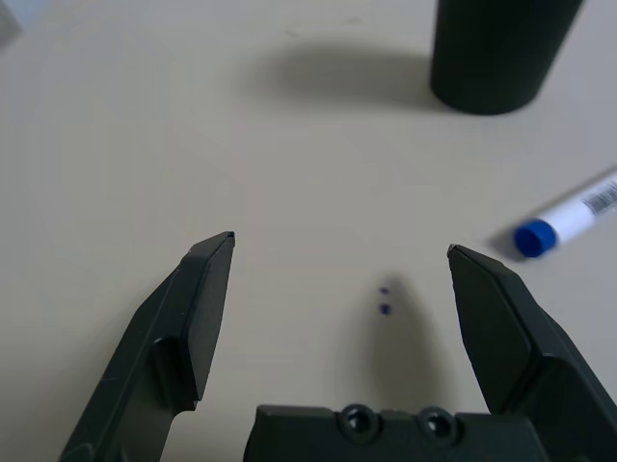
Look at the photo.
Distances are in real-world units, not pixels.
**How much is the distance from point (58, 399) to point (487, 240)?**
16.5 cm

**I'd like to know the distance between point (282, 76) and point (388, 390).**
20.8 cm

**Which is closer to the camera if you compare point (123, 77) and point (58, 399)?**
point (58, 399)

